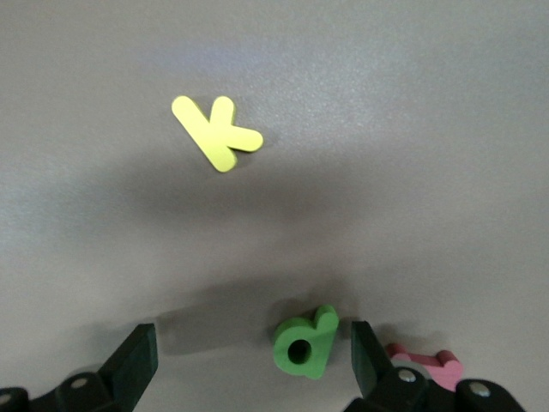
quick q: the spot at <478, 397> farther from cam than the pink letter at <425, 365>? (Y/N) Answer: N
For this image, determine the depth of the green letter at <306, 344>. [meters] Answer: 0.15 meters
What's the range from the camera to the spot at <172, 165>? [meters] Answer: 0.14 meters
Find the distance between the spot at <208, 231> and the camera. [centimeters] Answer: 14 centimeters
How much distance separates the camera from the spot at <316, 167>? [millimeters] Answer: 136 millimeters
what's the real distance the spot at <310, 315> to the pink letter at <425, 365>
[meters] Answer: 0.05 meters
